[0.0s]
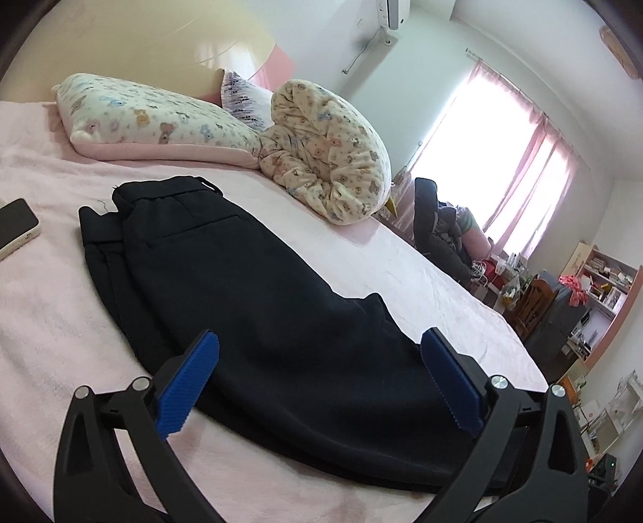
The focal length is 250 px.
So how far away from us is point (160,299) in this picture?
It's 15.0 centimetres away.
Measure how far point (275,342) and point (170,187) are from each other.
21.3 centimetres
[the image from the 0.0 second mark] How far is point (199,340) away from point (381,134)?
254.7 centimetres or so.
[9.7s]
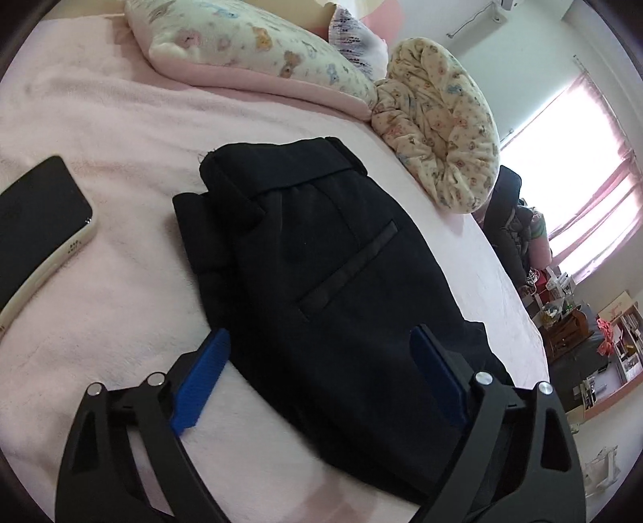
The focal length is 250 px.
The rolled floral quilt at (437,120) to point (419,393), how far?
Best guess: 65.9 centimetres.
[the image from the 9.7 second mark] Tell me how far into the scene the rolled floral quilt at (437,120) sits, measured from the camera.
Looks like 52.5 centimetres.
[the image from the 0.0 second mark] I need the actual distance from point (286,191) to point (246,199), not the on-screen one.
About 25.9 centimetres, straight-line.
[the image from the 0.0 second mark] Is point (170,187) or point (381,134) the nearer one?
Point (170,187) is closer.
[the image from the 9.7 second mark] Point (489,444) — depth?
It's about 3.9 centimetres away.
